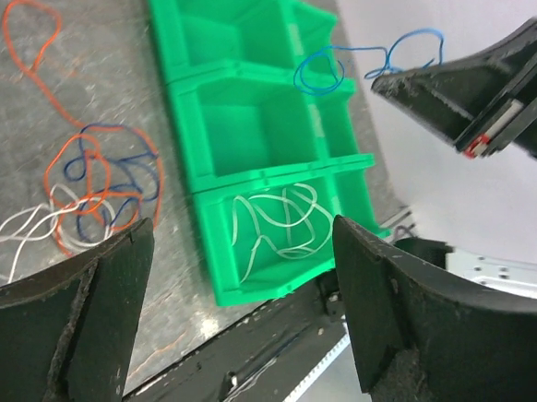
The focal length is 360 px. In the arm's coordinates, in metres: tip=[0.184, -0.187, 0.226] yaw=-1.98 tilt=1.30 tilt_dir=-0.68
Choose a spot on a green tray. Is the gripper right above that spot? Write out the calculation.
Green tray: pixel (216, 19)
Going straight down, the gripper lands at: (67, 267)
Error right in the image: about 0.140 m
Error up in the image: about 0.335 m
Image right, in the arm's axes = (cos(yaw), sin(yaw)) = (cos(-1.98), sin(-1.98)) = (-0.398, -0.917)
Image up, in the arm's axes = (-sin(yaw), cos(yaw)) = (0.917, -0.398)
Move = error right * image right + error up * image up = 0.140 * (-0.398, -0.917) + 0.335 * (0.917, -0.398) = (0.251, -0.262) m
New position = tip + move = (0.184, -0.187) + (0.251, -0.262) = (0.435, -0.449) m
Distance to move = sqrt(0.251^2 + (-0.262)^2) = 0.363 m
Lined up (within 0.02 m)? 0.363 >= 0.02, so no
